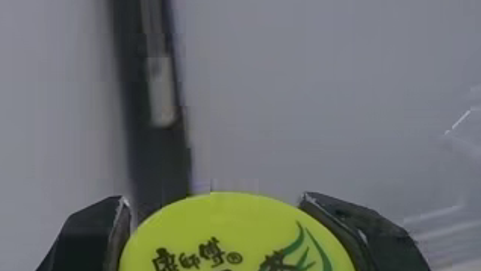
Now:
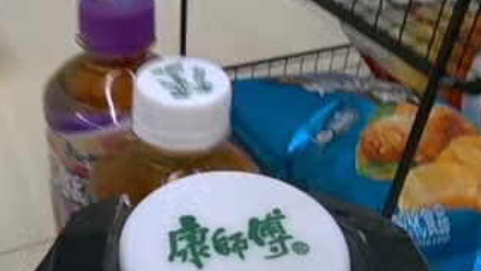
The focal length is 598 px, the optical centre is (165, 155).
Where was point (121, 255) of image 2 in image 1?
on the gripper
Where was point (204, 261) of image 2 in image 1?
moved
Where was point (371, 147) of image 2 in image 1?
out of view
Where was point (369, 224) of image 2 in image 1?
on the gripper
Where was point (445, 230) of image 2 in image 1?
out of view
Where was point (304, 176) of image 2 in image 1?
out of view
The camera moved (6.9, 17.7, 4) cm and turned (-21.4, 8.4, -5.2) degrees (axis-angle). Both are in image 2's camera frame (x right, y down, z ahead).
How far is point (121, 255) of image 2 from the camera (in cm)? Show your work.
Same point in image 1: it moves with the camera, so can't triangulate
Depth: about 7.9 cm
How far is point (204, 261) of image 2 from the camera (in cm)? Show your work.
Same point in image 1: it moved, so can't triangulate
Depth: about 7.6 cm
